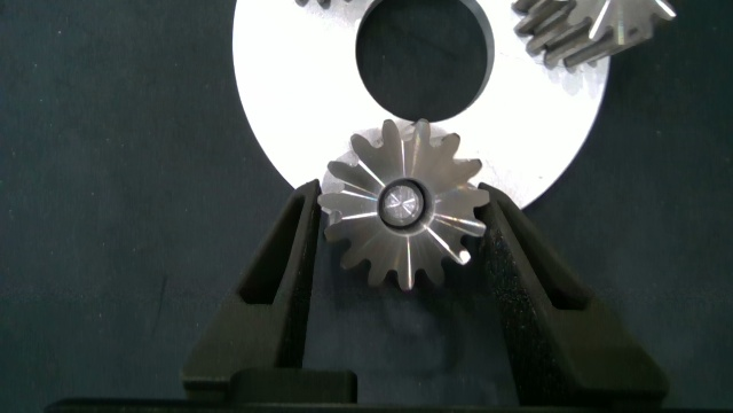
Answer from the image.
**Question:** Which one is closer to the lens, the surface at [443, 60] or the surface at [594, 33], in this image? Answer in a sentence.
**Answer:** Pretty sure it's the surface at [594, 33].

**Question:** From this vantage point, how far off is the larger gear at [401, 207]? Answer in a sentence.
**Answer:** The depth is 11.0 cm.

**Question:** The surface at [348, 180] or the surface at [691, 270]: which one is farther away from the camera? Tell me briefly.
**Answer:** Farther: the surface at [691, 270]

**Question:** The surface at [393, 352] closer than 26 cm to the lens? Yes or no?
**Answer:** yes

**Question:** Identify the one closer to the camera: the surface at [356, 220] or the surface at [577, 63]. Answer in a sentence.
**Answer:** That's the surface at [356, 220].

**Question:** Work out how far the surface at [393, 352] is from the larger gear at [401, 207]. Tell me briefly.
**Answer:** Estimated: 8.0 cm.

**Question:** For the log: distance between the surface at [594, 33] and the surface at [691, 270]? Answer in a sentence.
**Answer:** They're about 11.9 cm apart.

